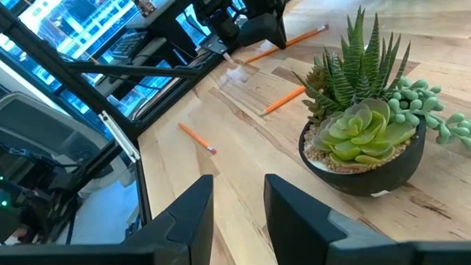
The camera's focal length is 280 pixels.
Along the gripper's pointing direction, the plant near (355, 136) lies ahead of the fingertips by 10.9 centimetres.
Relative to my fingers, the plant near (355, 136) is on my right.
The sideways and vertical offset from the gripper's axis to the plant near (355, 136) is 9.8 centimetres to the right and 2.0 centimetres down.
